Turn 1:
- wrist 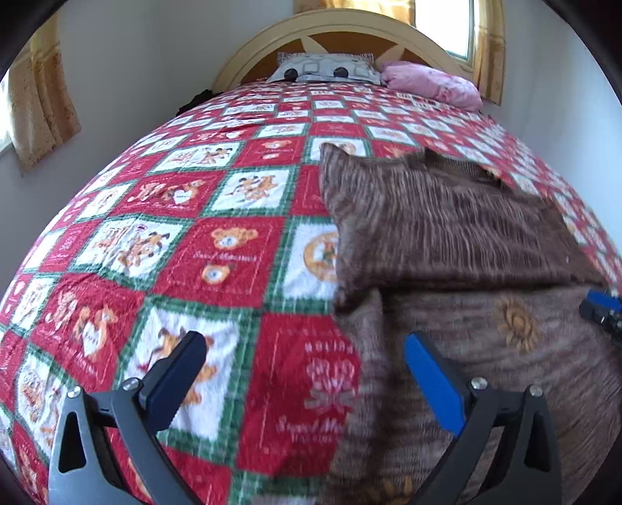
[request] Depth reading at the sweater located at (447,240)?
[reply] 168 millimetres
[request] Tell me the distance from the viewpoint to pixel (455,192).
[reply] 212 millimetres
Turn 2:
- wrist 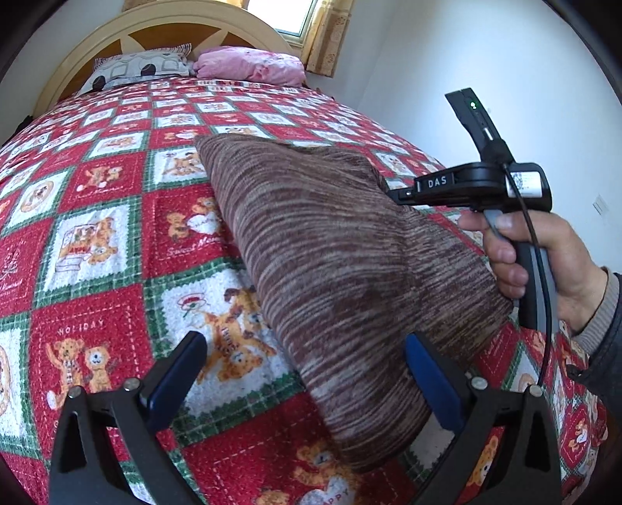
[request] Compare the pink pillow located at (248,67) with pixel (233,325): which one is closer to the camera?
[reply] pixel (233,325)
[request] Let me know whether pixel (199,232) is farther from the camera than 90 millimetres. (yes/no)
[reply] yes
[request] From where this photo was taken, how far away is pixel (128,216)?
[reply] 149 millimetres
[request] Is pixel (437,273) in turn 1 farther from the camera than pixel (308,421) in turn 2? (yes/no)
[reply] yes
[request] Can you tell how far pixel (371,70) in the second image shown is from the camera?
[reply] 1518 millimetres
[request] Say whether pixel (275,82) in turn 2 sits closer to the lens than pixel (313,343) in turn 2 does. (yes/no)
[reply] no
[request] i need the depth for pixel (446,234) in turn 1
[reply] 173 millimetres
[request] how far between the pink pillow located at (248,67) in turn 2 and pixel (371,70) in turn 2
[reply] 1342 millimetres
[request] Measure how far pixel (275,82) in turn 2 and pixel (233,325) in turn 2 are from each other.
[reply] 1231 millimetres
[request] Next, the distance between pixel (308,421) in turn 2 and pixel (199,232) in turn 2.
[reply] 142 millimetres
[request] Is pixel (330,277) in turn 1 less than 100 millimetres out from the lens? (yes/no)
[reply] no
